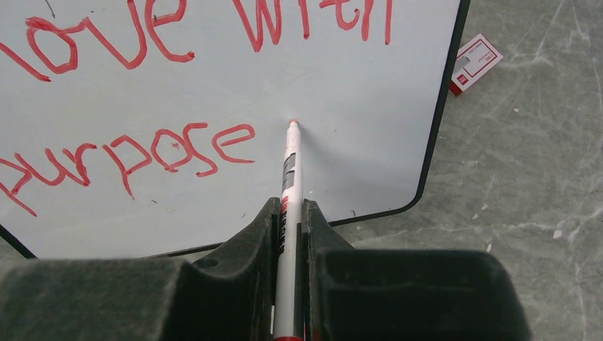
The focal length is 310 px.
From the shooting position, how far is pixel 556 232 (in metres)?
0.303

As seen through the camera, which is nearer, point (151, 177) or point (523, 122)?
point (151, 177)

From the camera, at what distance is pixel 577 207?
0.312m

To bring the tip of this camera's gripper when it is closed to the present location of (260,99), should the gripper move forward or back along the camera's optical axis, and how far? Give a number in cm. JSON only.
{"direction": "forward", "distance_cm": 2.7}

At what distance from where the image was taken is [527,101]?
33.3 cm

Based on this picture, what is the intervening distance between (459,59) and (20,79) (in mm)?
351

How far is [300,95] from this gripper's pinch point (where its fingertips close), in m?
0.068

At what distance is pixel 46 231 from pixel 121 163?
0.082 meters

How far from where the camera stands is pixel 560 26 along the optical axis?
36.0 centimetres

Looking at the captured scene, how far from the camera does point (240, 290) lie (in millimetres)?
58

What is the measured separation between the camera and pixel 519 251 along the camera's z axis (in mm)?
295

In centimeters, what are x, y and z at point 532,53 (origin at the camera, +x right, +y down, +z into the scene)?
(25.7, -13.2, 34.8)

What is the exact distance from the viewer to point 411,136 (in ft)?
0.697

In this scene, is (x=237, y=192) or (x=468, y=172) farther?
(x=468, y=172)

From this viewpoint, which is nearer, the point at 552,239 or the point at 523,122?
the point at 552,239

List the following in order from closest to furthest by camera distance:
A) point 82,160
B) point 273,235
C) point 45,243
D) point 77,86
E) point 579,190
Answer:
point 273,235, point 77,86, point 82,160, point 45,243, point 579,190

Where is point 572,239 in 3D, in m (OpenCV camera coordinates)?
(0.264, 0.070, 0.303)

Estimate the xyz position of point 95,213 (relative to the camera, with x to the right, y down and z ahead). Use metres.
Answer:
(-0.143, 0.030, 0.207)

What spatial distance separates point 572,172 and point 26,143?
1.503 ft

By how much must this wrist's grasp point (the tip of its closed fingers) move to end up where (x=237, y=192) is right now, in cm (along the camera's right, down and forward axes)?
(-4.3, -0.2, 6.9)

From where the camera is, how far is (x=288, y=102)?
181mm

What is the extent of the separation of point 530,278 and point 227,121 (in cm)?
31.0

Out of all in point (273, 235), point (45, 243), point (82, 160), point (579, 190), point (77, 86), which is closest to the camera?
point (273, 235)

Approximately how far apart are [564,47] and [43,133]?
49.6cm

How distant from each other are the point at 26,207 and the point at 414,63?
255mm

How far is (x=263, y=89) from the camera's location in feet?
0.568

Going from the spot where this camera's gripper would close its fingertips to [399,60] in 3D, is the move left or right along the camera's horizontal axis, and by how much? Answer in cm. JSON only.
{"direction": "right", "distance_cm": 5.8}
